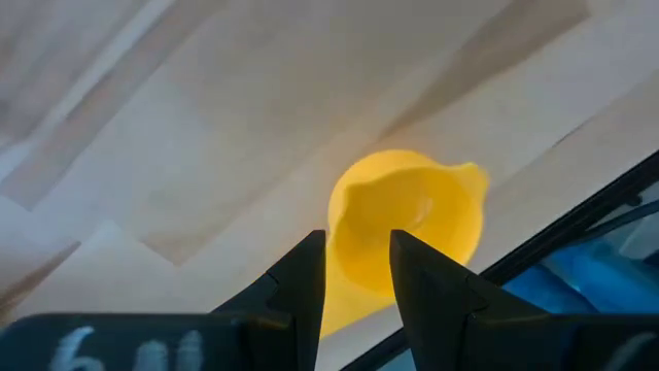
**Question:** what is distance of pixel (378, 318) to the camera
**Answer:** 22.8 cm from the camera.

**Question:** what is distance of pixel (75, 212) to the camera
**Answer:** 16.8 cm from the camera.

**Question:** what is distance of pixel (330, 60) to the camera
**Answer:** 15.4 cm from the camera.

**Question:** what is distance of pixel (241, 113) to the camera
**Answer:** 15.8 cm from the camera.

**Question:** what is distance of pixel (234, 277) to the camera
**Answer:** 19.8 cm from the camera.

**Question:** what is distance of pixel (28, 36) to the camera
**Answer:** 13.4 cm from the camera.

